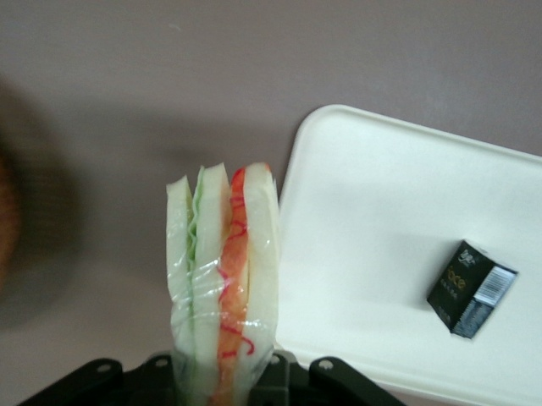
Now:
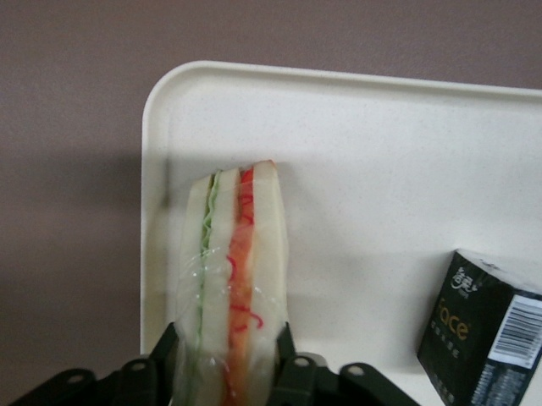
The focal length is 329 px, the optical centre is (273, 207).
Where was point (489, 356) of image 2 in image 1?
[474, 296]
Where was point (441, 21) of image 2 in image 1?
[486, 103]
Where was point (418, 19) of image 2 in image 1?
[473, 99]
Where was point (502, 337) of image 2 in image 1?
[483, 287]
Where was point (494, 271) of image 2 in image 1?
[485, 253]
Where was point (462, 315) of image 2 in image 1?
[463, 275]
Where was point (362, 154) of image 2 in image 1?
[421, 174]
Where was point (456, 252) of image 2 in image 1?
[463, 240]
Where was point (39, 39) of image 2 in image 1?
[236, 71]
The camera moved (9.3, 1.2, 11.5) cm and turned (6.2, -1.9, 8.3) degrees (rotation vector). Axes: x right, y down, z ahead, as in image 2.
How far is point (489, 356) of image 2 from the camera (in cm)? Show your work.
Match in image 1: (474, 296)
Lens distortion: small
With the camera's turn undone = (474, 296) rotated by (-6.2, 1.9, -8.3) degrees = (510, 305)
Shift in y = 305 - 356 = -51 px
Pixels from centre = 305 - 207 = 98 px
Depth = (focal length * move down - pixels from centre * move ahead) / shift = (329 * 1.2 - 98 * 11.5) / (-51) = (394.8 - 1127) / (-51) = -732.2 / (-51) = 14.4 cm
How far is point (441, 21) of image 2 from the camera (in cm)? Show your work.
Match in image 1: (486, 103)
Lens distortion: small
With the camera's turn undone = (486, 103) rotated by (-6.2, 1.9, -8.3) degrees = (480, 109)
Shift in y = 109 - 21 = 88 px
Pixels from centre = 109 - 207 = -98 px
Depth = (focal length * move down - pixels from centre * move ahead) / shift = (329 * 1.2 - (-98) * 11.5) / 88 = (394.8 - (-1127)) / 88 = 1521.8 / 88 = 17.3 cm
